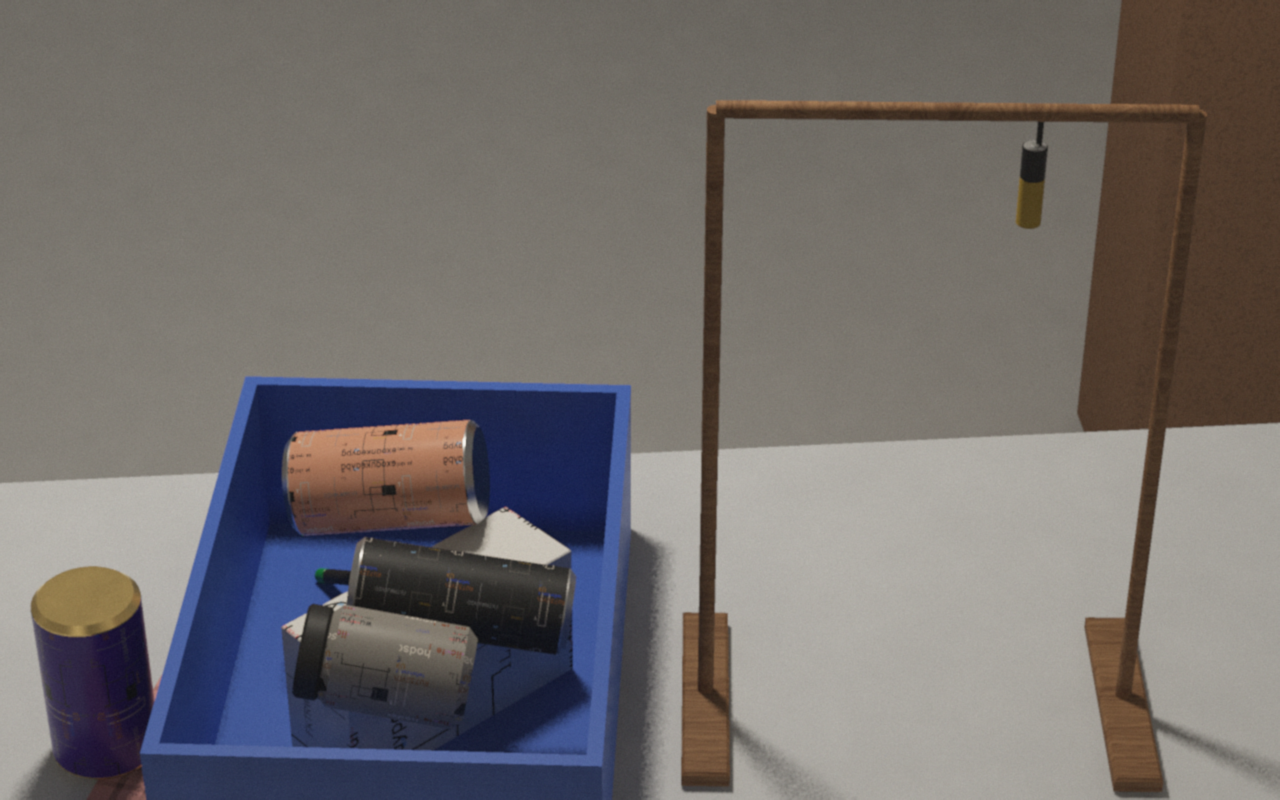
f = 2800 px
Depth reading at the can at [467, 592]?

About 1.67 m

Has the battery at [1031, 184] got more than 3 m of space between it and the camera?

No

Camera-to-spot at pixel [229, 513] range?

About 1.79 m

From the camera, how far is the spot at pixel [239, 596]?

About 1.83 m

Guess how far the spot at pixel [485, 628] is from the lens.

About 1.67 m

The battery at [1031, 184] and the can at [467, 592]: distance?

About 0.41 m

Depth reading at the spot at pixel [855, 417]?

About 3.34 m

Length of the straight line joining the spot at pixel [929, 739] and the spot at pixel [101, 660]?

About 0.52 m

